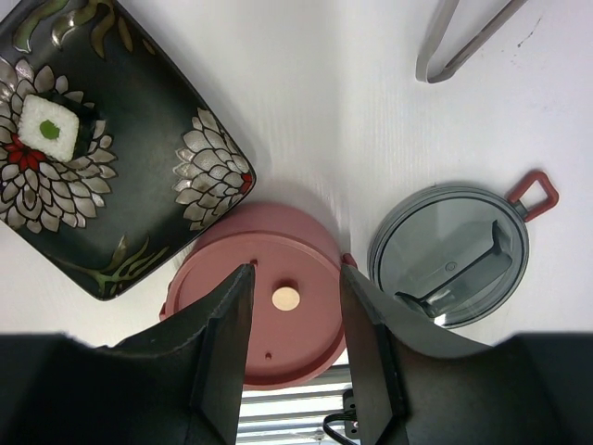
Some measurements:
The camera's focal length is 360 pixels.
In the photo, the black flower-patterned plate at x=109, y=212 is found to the left of the gripper.
